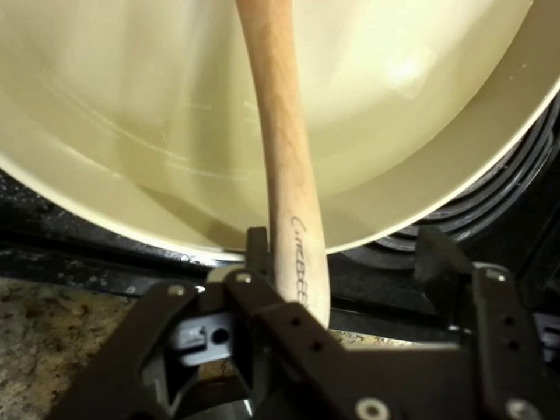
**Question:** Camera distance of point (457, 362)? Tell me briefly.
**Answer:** Its depth is about 9.3 cm.

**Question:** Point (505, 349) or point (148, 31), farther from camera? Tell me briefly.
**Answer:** Point (148, 31) is the more distant one.

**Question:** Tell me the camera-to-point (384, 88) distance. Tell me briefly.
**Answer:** That's 21.8 cm.

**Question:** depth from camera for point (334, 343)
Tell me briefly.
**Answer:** The camera is 9.0 cm from point (334, 343).

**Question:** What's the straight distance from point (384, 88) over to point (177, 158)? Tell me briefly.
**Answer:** My estimate is 11.1 cm.

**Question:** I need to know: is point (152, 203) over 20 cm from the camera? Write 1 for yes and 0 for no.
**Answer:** 0

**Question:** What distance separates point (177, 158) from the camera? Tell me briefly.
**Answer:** It's roughly 18.1 cm from the lens.

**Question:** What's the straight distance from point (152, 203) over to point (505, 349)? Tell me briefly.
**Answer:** They're about 12.5 cm apart.

